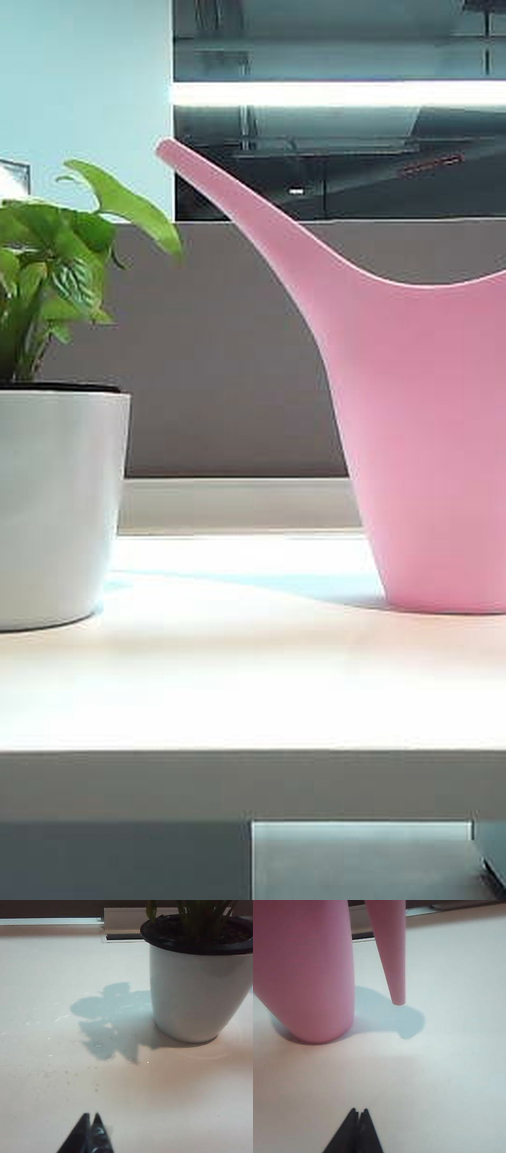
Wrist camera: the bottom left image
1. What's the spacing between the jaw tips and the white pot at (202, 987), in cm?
The distance from the fingertips to the white pot at (202, 987) is 19.1 centimetres.
